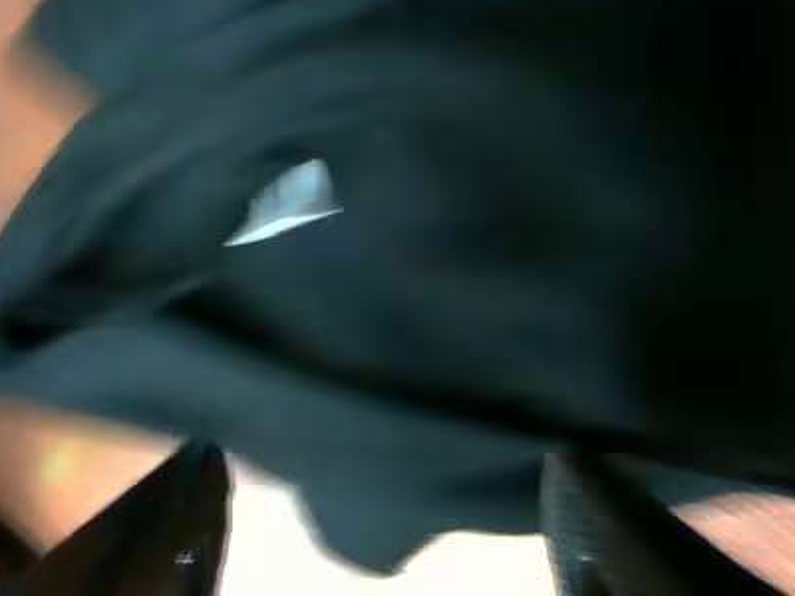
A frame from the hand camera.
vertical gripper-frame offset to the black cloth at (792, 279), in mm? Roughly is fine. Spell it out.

up three millimetres

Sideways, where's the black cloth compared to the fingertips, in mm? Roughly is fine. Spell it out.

right ninety-one millimetres

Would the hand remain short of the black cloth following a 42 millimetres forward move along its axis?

yes

